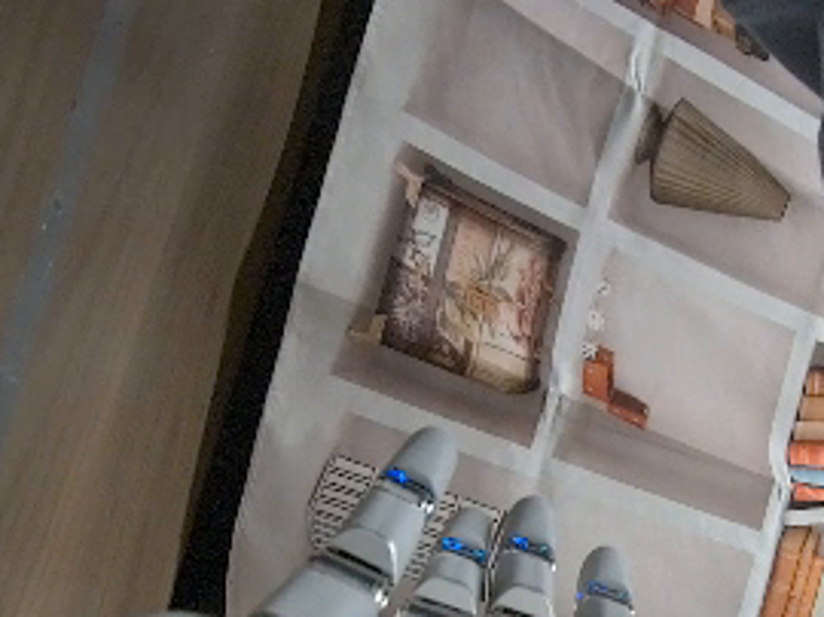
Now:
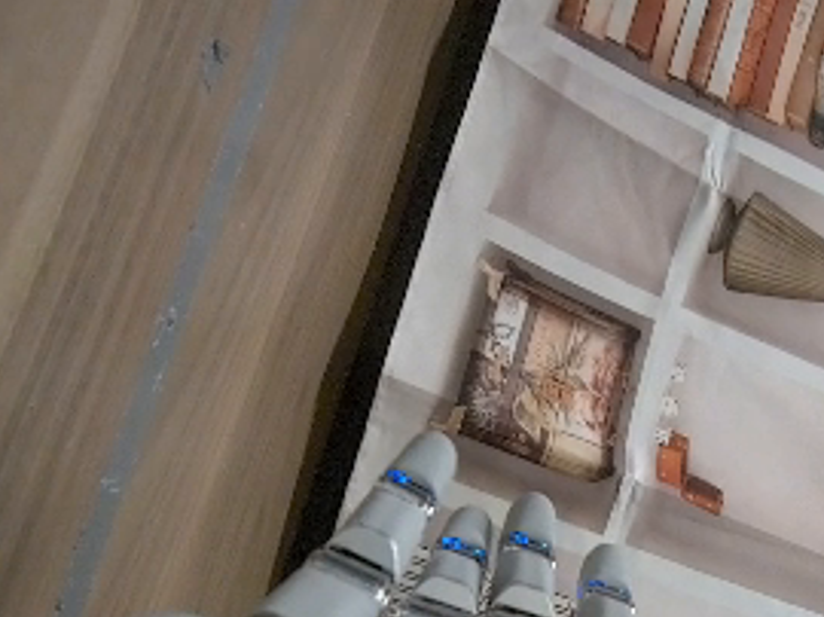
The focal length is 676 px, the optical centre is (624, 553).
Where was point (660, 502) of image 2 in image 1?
[587, 415]
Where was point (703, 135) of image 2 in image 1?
[628, 36]
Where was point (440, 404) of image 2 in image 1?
[360, 313]
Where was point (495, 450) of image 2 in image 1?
[419, 361]
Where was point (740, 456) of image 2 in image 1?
[665, 371]
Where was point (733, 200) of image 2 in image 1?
[659, 107]
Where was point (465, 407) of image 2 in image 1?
[386, 316]
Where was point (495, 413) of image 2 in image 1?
[418, 324]
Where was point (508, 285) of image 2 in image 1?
[427, 190]
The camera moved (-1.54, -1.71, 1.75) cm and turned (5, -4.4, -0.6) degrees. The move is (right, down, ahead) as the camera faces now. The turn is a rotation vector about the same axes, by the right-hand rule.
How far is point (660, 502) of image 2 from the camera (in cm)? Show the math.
Match in image 1: (587, 415)
Lens distortion: small, but non-square pixels can throw off triangulation
Depth ≈ 50.8 cm
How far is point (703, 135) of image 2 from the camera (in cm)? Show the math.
Match in image 1: (628, 36)
Lens distortion: small, but non-square pixels can throw off triangulation
Depth ≈ 54.2 cm
